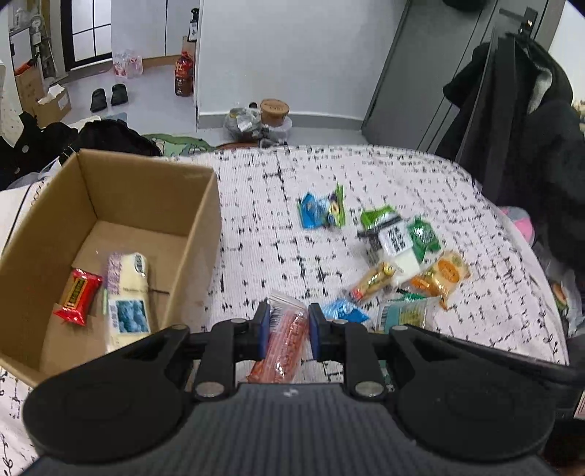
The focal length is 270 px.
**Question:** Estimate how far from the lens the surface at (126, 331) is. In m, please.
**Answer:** About 0.173 meters.

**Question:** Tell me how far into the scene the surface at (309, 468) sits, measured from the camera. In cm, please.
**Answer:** The camera is 3.6 centimeters from the surface at (309, 468).

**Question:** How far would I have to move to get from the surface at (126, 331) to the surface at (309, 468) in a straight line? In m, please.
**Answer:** 0.189 meters or so.

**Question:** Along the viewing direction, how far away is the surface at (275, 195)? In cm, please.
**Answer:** The surface at (275, 195) sits about 33.8 centimeters away.

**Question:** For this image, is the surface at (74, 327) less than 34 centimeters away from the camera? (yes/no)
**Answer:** Yes

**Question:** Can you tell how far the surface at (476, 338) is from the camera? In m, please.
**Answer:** It's 0.255 meters away.

